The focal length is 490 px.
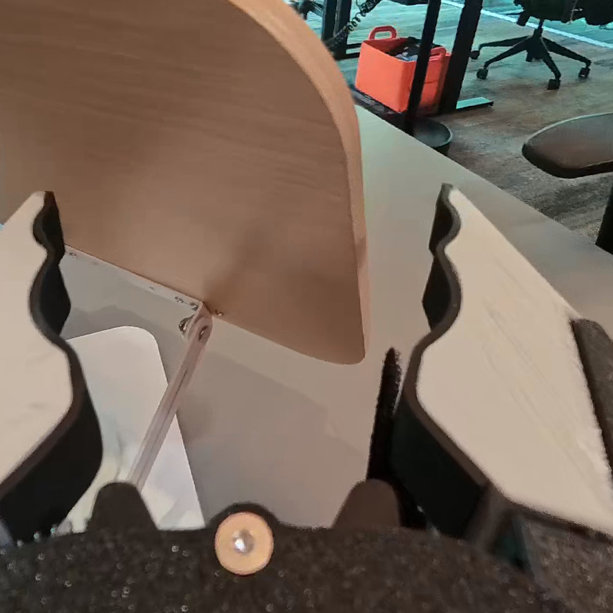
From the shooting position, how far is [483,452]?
71 mm

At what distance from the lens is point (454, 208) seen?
117 mm

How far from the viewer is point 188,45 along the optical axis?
0.330 feet

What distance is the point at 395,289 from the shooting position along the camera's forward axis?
486 millimetres

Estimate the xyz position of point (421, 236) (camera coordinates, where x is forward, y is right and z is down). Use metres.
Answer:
(0.552, 0.124, -0.083)

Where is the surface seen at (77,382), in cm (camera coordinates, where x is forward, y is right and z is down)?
(7.3, -3.5, 1.1)

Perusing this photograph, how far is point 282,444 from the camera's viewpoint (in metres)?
0.363

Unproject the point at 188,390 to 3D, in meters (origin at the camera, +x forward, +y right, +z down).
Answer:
(0.386, -0.093, 0.061)

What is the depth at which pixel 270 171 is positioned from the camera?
0.431 ft

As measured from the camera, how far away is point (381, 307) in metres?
0.468

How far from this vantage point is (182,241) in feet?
0.676

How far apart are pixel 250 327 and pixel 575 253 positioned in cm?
41.5

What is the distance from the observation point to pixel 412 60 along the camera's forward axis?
246.5 cm
